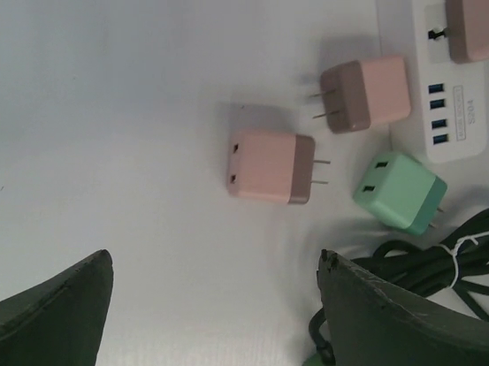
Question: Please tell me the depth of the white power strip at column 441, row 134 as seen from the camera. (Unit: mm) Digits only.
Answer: 238

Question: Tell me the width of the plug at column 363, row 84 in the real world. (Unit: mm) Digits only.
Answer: 51

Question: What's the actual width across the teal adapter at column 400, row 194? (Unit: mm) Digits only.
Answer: 51

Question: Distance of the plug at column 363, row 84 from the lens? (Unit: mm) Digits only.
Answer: 224

